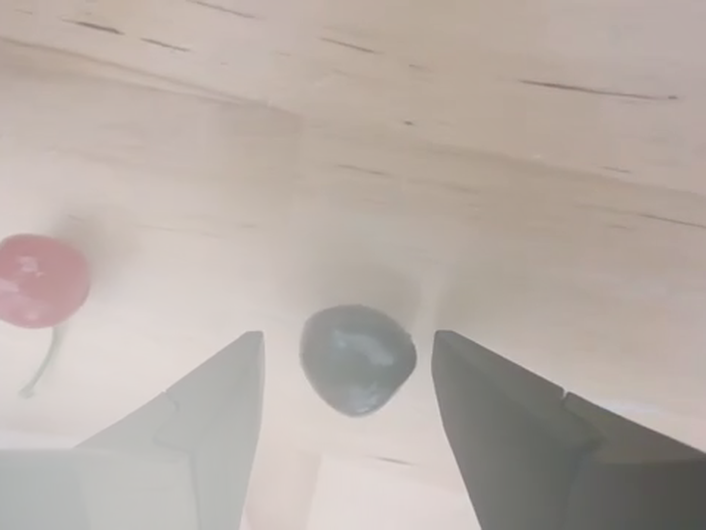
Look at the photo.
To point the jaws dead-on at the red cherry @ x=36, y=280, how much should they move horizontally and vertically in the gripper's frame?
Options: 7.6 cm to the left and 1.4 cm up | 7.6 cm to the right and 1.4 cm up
7.6 cm to the left and 1.4 cm up
